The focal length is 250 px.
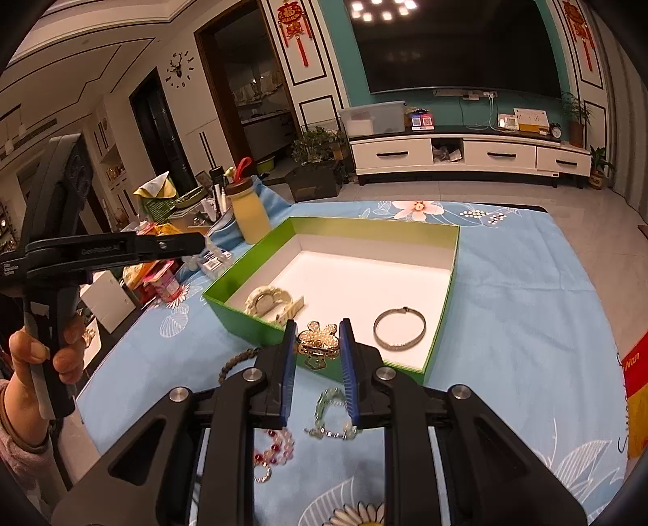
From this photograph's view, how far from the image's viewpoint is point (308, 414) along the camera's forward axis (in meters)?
0.214

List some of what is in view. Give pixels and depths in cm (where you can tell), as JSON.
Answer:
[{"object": "gold pearl hair clip", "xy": [319, 338], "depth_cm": 12.4}, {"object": "brown bead bracelet", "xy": [237, 360]}, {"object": "green bead bracelet", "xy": [330, 413]}]

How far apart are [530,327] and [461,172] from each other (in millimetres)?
1752

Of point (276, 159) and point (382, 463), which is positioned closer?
point (382, 463)

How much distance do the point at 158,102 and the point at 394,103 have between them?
3.485 meters

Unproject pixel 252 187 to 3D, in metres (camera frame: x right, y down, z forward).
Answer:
(-0.146, -0.164, 0.505)

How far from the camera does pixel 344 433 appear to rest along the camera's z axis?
0.614 ft

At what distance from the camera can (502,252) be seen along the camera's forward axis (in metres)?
0.315

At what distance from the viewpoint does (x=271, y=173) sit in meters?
3.110

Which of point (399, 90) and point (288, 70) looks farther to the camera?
point (288, 70)

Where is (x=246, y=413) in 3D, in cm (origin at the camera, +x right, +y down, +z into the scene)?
(-2.2, 4.5, 6.3)

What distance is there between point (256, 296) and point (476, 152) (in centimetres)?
180.2

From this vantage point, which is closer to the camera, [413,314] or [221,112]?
[413,314]

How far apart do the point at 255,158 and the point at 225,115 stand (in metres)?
0.830

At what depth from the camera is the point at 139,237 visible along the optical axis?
134 millimetres

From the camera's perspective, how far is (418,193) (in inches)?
62.80

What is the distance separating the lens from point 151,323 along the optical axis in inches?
15.66

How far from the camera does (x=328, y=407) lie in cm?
21.6
